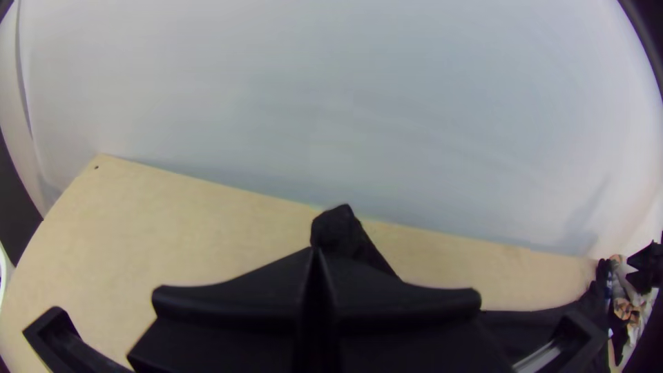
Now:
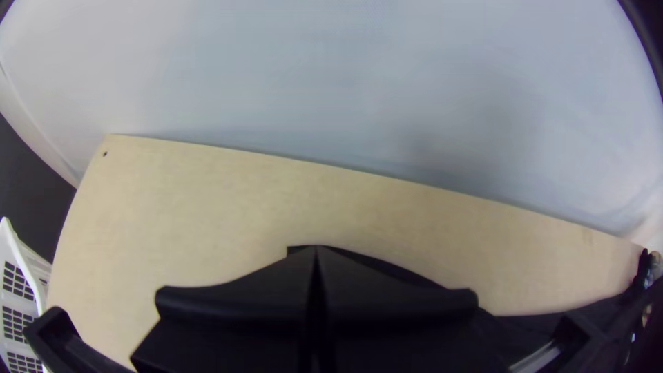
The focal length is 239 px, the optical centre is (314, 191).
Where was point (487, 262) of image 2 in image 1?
[393, 267]
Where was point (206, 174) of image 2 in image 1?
[180, 194]
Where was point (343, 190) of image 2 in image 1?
[276, 213]
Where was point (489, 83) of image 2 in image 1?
[380, 135]
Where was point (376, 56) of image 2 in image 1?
[301, 120]
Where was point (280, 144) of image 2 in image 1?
[234, 182]
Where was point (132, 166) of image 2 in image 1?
[120, 181]
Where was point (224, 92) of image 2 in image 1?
[203, 137]
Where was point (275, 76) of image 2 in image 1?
[238, 130]
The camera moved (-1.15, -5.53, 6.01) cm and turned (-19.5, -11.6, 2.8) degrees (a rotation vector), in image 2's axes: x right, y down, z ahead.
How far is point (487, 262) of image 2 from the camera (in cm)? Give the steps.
Match in image 1: (393, 267)
Lens distortion: too large to triangulate
Depth ~ 13.4 cm
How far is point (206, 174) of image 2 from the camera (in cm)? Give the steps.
Match in image 1: (180, 194)
Lens distortion: too large to triangulate
Depth ~ 16.9 cm
